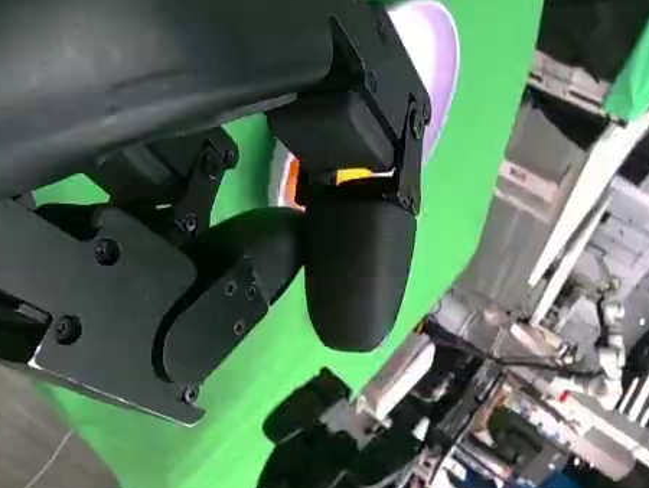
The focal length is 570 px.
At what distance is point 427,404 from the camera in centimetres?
320.5

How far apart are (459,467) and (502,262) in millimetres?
1828

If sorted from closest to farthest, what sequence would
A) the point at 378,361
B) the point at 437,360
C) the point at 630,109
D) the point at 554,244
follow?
the point at 378,361, the point at 630,109, the point at 554,244, the point at 437,360

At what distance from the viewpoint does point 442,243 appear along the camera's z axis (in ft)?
2.475

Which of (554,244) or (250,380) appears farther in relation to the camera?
(554,244)

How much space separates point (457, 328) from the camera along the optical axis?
2950 mm

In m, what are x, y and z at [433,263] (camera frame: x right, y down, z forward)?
(0.148, 0.026, 0.773)

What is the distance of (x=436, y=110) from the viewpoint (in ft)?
1.469

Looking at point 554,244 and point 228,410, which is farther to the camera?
point 554,244

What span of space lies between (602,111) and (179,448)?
1.028 meters

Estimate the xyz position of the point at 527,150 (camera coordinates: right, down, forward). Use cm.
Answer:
(122.5, -56.6, 338.7)

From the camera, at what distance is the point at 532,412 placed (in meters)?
3.338

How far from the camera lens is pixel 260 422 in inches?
22.02

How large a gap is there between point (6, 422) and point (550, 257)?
1.429m

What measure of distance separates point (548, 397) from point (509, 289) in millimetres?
2172

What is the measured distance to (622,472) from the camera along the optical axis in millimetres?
4574

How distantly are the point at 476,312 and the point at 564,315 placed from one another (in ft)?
4.140

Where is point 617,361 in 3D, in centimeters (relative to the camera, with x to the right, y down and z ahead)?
(121.7, 49.0, 231.5)

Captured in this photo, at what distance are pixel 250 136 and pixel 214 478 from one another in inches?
14.33

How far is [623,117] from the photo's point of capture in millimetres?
1074

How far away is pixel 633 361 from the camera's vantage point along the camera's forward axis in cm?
494.5

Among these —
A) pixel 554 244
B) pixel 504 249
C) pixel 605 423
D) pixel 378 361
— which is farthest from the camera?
pixel 504 249

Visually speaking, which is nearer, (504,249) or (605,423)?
(605,423)
